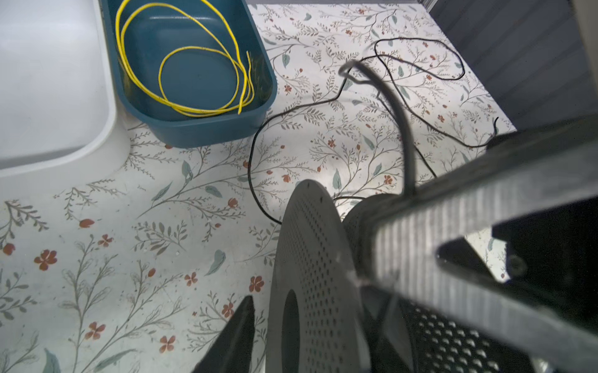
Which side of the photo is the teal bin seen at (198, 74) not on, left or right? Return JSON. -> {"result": "right"}
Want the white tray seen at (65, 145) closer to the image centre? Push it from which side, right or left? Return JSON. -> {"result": "left"}
